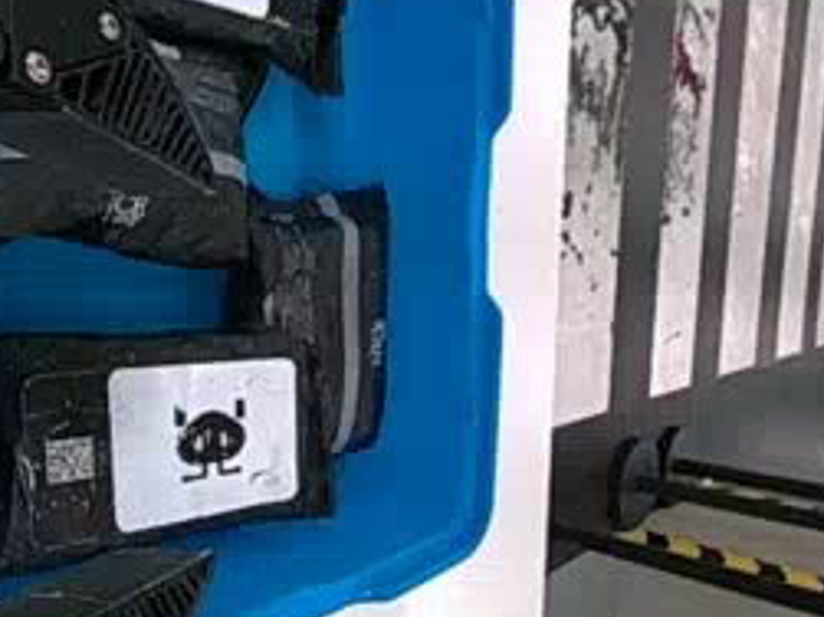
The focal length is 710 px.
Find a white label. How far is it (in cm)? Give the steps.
Position in the image: (205, 415)
Endpoints: (114, 450), (298, 439)
Size in pixels = sqrt((298 - 114)^2 + (450 - 439)^2) = 184 px
Actual size: about 6.4 cm
Depth = focal length * actual size / size in pixels = 710 * 6.4 / 184 = 24.7 cm
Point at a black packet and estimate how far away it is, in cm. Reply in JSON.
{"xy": [126, 441], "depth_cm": 23.5}
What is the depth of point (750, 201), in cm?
319.2
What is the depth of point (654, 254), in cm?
246.0
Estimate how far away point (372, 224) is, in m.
0.318
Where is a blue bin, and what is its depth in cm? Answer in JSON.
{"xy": [402, 136], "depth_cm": 32.7}
